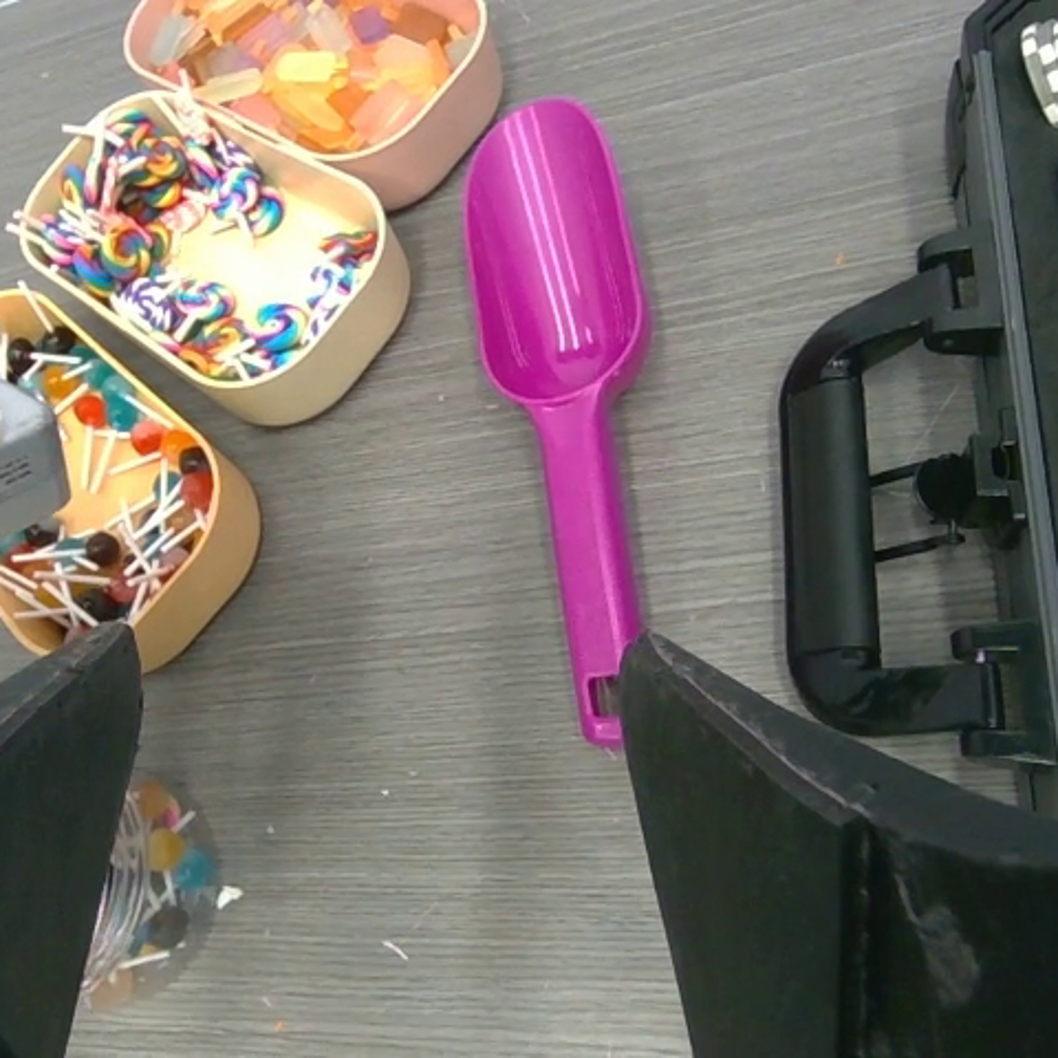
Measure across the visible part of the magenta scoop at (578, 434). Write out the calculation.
Actual size ≈ 22.2 cm
Edges: (532, 104), (621, 739)
Apparent size = sqrt((621 - 532)^2 + (739 - 104)^2) = 641 px
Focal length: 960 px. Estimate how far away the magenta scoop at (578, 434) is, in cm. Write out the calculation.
Depth = focal length * actual size / apparent size = 960 * 22.2 / 641 = 33.2 cm
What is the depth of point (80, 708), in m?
0.124
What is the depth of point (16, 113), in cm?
54.2
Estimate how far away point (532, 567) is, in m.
0.342
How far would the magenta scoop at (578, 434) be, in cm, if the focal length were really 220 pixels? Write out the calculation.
Depth = focal length * actual size / apparent size = 220 * 22.2 / 641 = 7.6 cm
